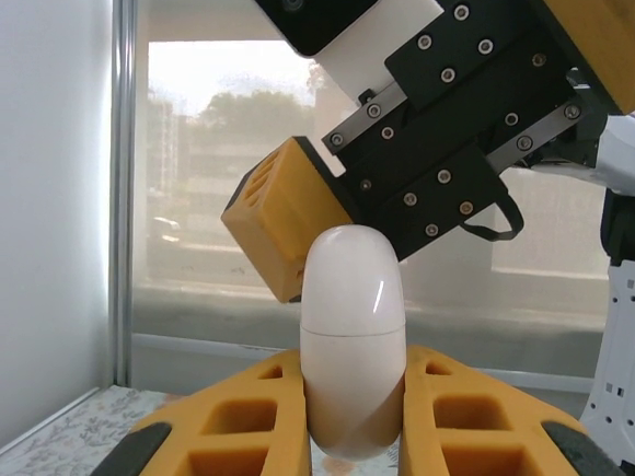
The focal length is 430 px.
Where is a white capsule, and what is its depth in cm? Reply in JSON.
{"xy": [353, 345], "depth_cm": 7.4}
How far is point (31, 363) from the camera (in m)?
0.68
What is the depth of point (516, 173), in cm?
78.2
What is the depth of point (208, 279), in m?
0.87
